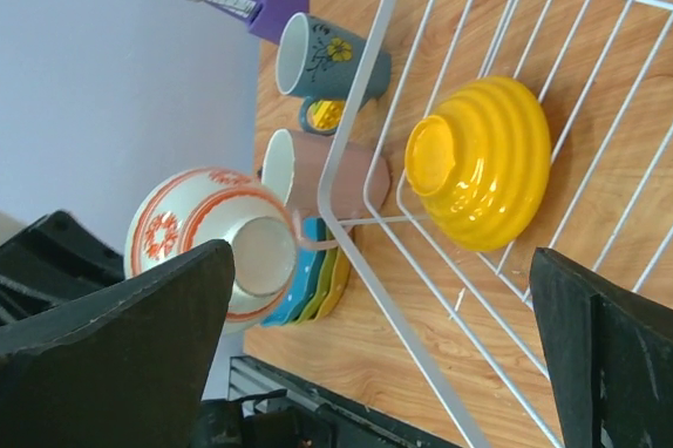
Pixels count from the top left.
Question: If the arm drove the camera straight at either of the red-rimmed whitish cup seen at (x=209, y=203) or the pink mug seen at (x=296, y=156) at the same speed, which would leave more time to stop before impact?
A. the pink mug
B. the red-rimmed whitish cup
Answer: A

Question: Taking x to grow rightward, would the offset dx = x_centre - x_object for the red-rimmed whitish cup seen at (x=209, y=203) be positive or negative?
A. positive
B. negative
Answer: A

